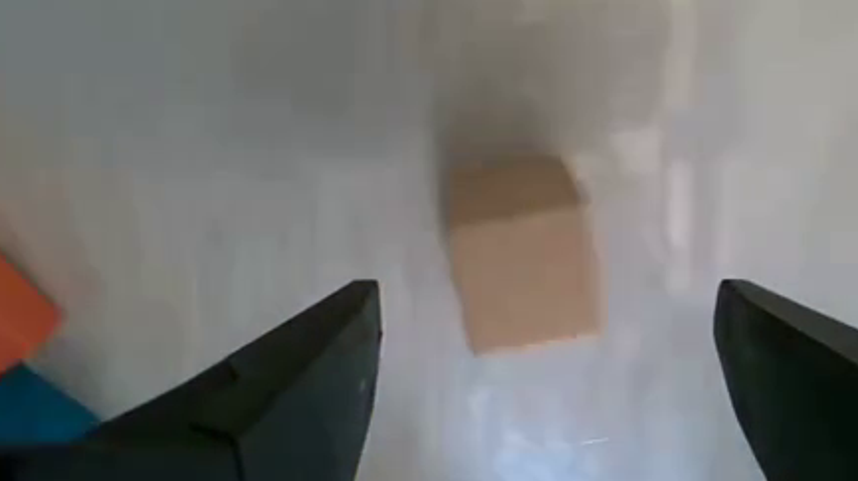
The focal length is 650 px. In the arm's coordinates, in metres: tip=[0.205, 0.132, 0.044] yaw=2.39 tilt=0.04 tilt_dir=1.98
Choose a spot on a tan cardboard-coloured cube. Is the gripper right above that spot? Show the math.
Tan cardboard-coloured cube: at (518, 228)
Spot straight below the gripper: (526, 265)
Error right in the image: about -0.001 m
Error up in the image: about 0.007 m
Image right, in the arm's axes = (cos(yaw), sin(yaw)) = (cos(2.39), sin(2.39)) = (-0.731, 0.683)
Image up, in the arm's axes = (-sin(yaw), cos(yaw)) = (-0.683, -0.731)
Move = error right * image right + error up * image up = -0.001 * (-0.731, 0.683) + 0.007 * (-0.683, -0.731) = (-0.004, -0.006) m
New position = tip + move = (0.205, 0.132) + (-0.004, -0.006) = (0.201, 0.126) m
Distance to move = sqrt((-0.004)^2 + (-0.006)^2) = 0.007 m
Lined up (within 0.02 m)? 0.007 < 0.02, so yes
